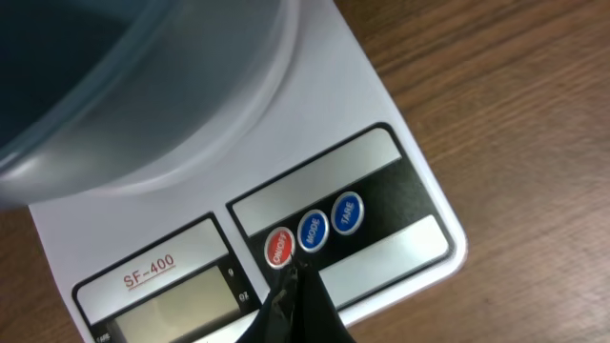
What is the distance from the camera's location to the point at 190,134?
0.114 metres

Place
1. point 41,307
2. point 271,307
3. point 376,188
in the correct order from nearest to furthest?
point 271,307
point 376,188
point 41,307

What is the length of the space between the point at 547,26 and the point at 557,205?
2.98 inches

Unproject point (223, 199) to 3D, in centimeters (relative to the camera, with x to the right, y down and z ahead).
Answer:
(-3.1, 1.1, 11.9)

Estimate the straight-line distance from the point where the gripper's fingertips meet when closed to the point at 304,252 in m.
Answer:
0.021

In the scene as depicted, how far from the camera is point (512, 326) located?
0.396 feet

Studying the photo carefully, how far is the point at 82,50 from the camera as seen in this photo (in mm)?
114

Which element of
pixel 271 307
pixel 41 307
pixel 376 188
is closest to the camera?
pixel 271 307

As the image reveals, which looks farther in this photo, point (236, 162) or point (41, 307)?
point (41, 307)

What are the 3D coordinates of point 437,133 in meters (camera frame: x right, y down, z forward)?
(0.056, -0.016, 0.132)

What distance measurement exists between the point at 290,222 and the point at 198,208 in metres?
0.036

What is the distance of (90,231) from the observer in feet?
0.410

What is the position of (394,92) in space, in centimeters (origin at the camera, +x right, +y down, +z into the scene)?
(3.9, -3.5, 13.6)

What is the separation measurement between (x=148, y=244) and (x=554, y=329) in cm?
16.2

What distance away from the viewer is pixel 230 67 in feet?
0.357

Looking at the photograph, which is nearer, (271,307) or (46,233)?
(271,307)

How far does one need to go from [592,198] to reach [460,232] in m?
0.058

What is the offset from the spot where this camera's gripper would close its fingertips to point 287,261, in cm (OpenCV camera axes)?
(-0.6, 0.0, 2.2)

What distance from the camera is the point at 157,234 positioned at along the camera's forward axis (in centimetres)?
12.1

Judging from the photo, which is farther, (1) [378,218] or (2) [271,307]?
(1) [378,218]

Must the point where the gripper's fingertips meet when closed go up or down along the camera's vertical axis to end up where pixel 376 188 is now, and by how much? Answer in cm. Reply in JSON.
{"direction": "up", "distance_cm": 2.8}

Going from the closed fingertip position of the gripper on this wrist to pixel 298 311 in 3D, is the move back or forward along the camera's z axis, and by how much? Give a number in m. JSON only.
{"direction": "back", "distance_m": 0.030}

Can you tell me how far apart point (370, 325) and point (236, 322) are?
5.5cm

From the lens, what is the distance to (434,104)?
133 millimetres

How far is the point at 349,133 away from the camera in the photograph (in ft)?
0.378

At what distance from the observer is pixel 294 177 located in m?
0.116
